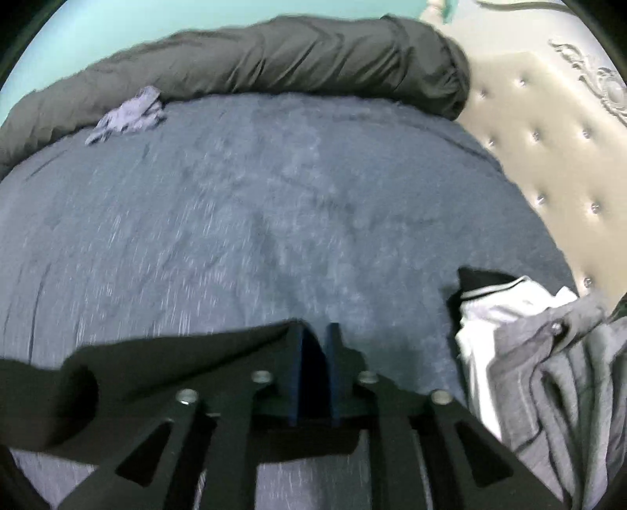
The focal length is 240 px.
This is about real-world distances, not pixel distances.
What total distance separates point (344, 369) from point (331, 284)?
0.466 ft

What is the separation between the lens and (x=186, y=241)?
0.232m

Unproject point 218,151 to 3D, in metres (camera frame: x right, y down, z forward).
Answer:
(-0.148, -0.182, 0.321)

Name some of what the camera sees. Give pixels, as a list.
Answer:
- small crumpled light cloth (129, 113)
- black garment (176, 353)
- rolled dark grey duvet (274, 58)
- tufted headboard (548, 130)

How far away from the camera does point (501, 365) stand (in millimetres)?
131

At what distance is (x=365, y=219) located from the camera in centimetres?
28.0

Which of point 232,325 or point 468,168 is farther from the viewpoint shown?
point 468,168

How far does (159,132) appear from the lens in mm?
346

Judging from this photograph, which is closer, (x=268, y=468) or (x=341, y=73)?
(x=268, y=468)

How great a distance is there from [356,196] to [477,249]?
181 mm

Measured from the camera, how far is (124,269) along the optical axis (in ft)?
0.662

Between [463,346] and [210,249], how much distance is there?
0.259m

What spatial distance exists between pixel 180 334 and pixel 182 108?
50.8 cm

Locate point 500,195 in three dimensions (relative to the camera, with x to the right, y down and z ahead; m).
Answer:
(0.351, -0.136, 0.333)

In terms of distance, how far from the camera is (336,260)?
244 millimetres

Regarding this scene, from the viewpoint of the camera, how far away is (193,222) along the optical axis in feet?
0.808

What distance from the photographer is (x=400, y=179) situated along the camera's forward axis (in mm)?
330

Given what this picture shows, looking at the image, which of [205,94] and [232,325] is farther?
[205,94]
